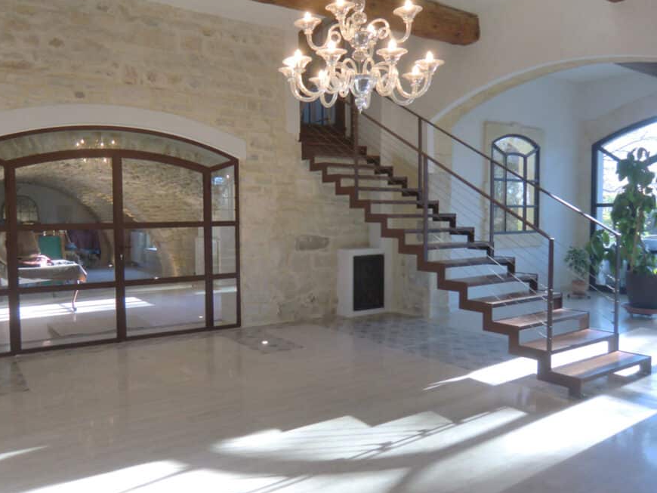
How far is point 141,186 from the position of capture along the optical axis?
19.7 ft

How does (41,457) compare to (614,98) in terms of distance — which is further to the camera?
(614,98)

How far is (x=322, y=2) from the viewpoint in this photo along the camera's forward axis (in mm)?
5259

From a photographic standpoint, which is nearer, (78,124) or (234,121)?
(78,124)

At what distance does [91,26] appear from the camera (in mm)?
5538

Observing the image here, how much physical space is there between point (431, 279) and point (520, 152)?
9.96ft

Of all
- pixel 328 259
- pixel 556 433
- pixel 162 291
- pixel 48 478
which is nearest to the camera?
pixel 48 478

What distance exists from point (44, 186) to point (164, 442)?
131 inches

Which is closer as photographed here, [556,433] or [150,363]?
[556,433]

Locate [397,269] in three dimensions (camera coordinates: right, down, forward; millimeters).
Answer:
(943, 310, 7823)

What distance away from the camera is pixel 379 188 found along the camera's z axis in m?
6.66

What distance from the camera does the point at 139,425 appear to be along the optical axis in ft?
12.1

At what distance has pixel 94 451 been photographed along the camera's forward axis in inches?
129

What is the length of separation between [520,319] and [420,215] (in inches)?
62.4

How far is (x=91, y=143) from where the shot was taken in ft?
18.7

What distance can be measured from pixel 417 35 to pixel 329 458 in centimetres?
472

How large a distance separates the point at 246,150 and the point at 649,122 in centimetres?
634

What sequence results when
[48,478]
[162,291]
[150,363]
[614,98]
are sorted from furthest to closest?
1. [614,98]
2. [162,291]
3. [150,363]
4. [48,478]

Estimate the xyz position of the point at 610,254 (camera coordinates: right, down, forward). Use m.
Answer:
(3.68, 0.10, 7.56)

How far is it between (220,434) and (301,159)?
13.7ft

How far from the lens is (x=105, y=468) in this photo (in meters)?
3.06

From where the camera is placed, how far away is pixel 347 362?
520 cm

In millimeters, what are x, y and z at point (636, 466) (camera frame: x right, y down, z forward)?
(1657, 1186, 3132)
